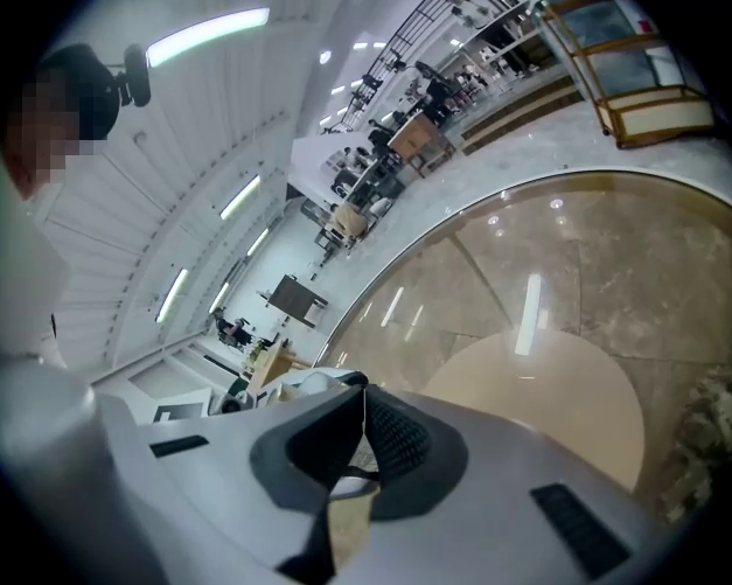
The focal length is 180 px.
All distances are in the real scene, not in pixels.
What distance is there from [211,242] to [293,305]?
9.880 feet

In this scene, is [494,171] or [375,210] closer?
[494,171]

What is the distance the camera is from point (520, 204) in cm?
15.9

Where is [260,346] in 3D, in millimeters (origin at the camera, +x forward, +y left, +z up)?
(1126, 752, -380)

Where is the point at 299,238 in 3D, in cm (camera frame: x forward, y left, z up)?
(437.0, 173.2, 140.8)

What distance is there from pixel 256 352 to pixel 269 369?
0.359 metres

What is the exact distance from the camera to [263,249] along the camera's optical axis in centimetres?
418.7

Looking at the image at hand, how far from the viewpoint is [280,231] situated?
423.0 centimetres

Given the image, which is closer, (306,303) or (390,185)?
(306,303)

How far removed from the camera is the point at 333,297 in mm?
2478

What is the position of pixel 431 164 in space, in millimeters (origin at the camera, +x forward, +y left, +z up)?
(2174, -943, 1874)

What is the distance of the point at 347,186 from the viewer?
11.826 feet

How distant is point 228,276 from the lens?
4.016 meters

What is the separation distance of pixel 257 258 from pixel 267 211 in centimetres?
123.9

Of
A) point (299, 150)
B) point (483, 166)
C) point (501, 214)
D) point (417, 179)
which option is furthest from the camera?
point (299, 150)

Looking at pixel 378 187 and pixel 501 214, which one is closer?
pixel 501 214

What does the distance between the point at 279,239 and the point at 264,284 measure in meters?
1.222

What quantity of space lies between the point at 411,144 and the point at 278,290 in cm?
264.3

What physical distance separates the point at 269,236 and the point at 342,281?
3009mm

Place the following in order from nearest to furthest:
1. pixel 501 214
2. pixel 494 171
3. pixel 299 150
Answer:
1. pixel 501 214
2. pixel 494 171
3. pixel 299 150

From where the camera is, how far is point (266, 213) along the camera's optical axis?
400.8 centimetres

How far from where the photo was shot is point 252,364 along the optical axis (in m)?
1.046

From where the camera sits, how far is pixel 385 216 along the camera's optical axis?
279.3 cm
